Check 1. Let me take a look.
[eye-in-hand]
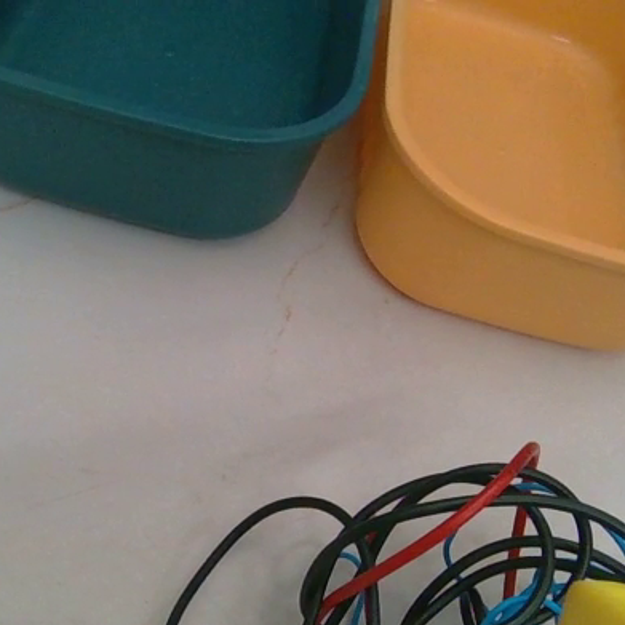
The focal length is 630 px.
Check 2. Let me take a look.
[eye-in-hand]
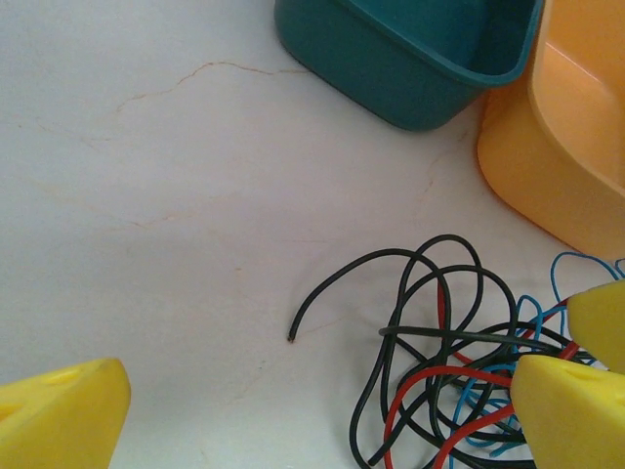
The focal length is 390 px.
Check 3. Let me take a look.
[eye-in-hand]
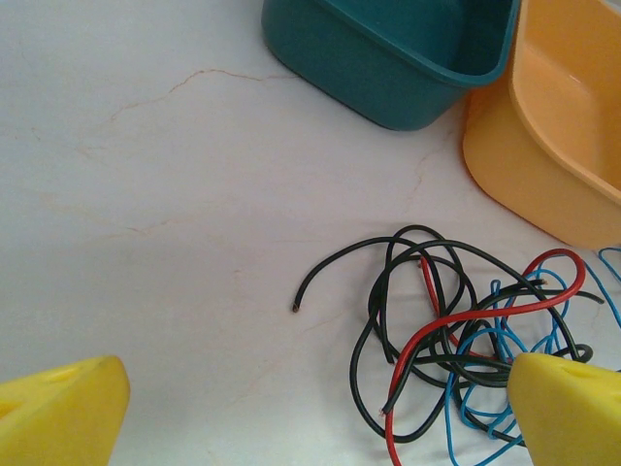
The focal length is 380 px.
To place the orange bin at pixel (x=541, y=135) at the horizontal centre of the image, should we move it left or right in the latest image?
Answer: left
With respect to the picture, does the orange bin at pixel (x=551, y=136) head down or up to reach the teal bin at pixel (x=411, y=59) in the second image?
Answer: up
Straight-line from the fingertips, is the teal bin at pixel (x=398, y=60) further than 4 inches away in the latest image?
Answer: Yes.
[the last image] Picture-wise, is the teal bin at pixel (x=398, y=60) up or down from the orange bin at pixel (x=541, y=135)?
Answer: up
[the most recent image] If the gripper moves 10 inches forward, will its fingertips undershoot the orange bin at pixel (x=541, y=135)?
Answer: No.
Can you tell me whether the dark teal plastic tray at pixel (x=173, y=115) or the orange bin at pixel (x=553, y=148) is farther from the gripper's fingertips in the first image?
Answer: orange bin
